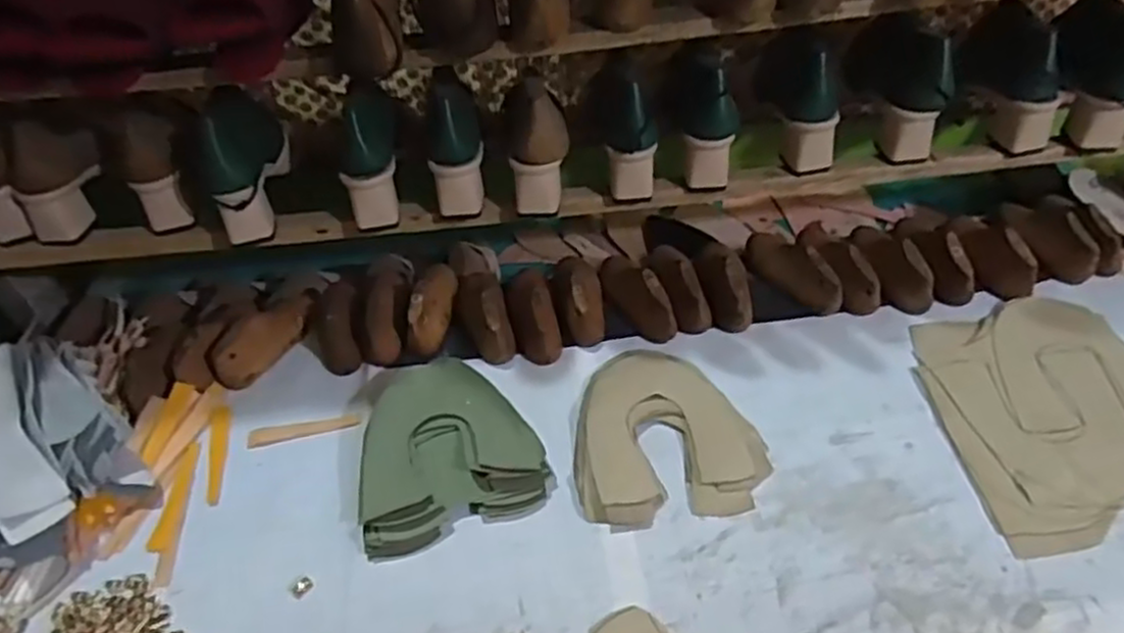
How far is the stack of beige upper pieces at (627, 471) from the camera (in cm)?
72.0
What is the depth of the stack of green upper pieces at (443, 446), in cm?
71.7
